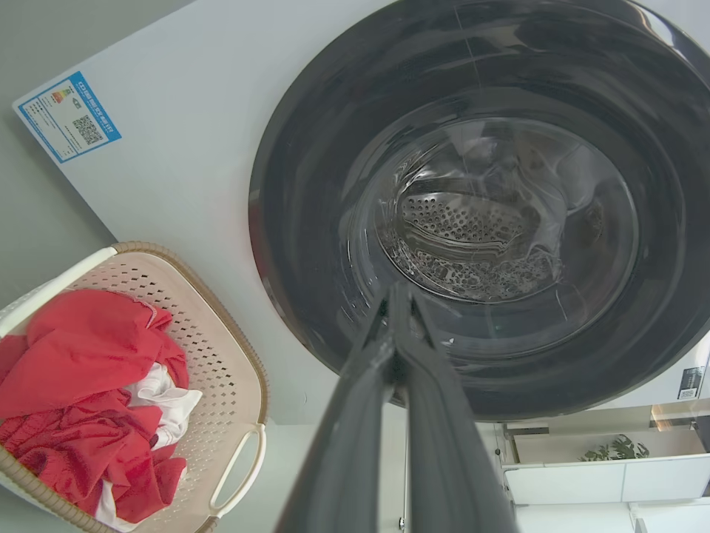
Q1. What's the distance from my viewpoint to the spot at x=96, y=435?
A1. approx. 37.2 cm

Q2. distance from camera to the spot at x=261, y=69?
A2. approx. 32.4 cm

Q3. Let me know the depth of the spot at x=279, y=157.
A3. approx. 33.5 cm

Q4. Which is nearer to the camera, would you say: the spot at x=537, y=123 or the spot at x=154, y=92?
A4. the spot at x=537, y=123

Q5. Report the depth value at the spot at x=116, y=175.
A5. approx. 40.7 cm

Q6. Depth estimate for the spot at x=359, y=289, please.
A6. approx. 42.9 cm

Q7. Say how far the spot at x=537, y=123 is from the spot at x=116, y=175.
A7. approx. 41.9 cm

